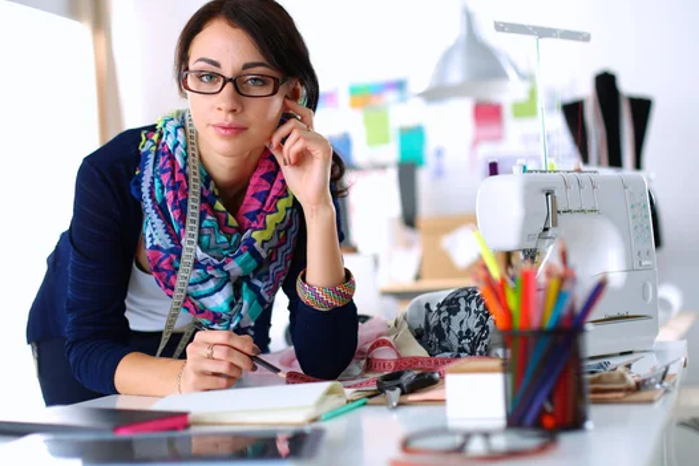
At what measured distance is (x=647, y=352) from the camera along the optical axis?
64.0 inches

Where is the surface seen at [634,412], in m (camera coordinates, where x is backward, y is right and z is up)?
(-1.06, 0.32, -0.20)

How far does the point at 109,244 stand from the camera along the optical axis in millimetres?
1583

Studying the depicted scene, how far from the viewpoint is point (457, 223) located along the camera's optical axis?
14.8ft

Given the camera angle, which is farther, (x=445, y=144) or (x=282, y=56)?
(x=445, y=144)

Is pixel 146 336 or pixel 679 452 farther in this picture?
pixel 679 452

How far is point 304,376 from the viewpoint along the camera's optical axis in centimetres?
146

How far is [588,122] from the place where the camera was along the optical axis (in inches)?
160

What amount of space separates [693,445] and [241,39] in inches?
86.1

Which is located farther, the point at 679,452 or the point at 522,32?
the point at 679,452

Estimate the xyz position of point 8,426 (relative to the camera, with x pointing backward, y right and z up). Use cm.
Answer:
(-111, -39, -22)

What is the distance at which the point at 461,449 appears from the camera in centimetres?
90

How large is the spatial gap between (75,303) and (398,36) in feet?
12.0

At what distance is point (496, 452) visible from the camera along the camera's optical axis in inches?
34.7

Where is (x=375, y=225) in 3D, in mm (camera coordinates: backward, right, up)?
(-4960, 134, 41)

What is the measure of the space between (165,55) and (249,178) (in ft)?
12.1

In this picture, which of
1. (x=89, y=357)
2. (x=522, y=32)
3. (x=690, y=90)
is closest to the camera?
(x=89, y=357)

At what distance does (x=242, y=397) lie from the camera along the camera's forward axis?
116 centimetres

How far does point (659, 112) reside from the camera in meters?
4.54

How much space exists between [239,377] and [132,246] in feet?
1.28

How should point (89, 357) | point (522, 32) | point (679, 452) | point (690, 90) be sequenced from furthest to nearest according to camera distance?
1. point (690, 90)
2. point (679, 452)
3. point (522, 32)
4. point (89, 357)

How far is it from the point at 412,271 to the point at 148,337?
3117 mm

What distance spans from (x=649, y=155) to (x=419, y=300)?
319 cm
